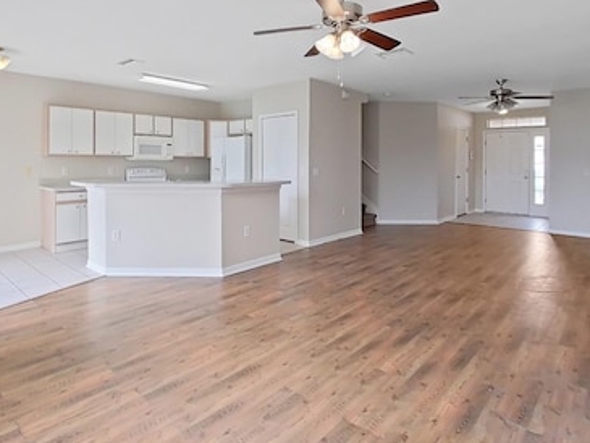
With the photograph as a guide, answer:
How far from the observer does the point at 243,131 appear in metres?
7.63

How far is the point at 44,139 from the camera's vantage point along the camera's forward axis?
587cm

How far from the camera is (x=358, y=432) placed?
233cm

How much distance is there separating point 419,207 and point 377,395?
696 centimetres

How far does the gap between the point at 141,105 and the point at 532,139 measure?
8.57 m

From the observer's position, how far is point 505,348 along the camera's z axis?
3385 mm

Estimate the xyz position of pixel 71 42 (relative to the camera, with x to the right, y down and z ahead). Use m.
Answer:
(-2.38, -1.90, 4.06)

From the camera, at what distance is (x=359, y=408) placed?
2537 millimetres

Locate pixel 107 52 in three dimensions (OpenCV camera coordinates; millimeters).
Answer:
(-2169, -1945, 4459)

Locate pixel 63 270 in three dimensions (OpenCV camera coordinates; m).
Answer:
(-2.75, 0.56, 4.86)

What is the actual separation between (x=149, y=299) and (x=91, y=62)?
3.11 metres

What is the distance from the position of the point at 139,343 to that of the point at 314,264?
2.85 meters

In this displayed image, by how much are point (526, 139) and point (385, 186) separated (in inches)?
149

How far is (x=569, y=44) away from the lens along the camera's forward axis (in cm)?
469

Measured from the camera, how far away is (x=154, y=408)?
2.40m

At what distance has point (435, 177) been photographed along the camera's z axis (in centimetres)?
906

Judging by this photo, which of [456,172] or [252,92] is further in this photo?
[456,172]

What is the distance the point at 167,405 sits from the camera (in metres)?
2.44

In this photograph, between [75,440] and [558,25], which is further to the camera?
[558,25]

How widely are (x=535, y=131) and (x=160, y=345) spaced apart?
32.3ft

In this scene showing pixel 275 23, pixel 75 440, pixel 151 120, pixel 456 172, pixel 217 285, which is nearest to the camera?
pixel 75 440

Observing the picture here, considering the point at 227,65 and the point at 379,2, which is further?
the point at 227,65

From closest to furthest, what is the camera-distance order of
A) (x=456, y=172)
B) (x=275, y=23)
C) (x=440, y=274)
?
(x=275, y=23) < (x=440, y=274) < (x=456, y=172)
